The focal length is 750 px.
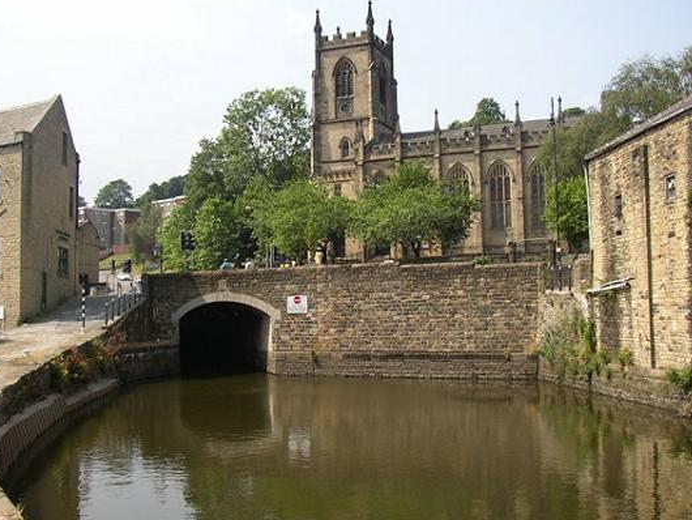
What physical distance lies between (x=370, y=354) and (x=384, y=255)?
26695 mm

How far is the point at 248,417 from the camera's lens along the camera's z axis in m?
20.0

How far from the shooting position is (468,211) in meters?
45.9

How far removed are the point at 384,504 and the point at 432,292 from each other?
16038 mm

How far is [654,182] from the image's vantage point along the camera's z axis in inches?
742

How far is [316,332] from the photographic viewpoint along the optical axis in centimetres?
2834

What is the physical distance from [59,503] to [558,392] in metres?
15.5

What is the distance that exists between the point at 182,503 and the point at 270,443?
4872mm

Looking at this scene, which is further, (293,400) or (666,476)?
(293,400)

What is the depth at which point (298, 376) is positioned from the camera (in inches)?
1098

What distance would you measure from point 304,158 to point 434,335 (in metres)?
39.5

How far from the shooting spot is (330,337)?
28.2m

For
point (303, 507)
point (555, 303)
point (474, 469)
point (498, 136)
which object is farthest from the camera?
point (498, 136)

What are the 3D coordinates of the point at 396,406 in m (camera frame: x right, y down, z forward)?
(1.43, 4.17, 21.22)

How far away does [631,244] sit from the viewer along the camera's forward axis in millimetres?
20120

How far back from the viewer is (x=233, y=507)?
11523mm

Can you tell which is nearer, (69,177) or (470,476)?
(470,476)

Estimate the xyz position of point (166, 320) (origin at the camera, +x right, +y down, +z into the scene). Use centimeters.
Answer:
(-717, 243, 2965)

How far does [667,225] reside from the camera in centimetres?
1822

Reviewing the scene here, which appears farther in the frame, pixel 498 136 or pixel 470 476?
pixel 498 136

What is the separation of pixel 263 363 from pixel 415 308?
7.15m

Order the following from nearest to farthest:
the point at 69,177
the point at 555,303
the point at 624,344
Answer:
the point at 624,344 → the point at 555,303 → the point at 69,177

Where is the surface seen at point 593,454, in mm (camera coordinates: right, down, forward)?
(4990, 3912, 15138)
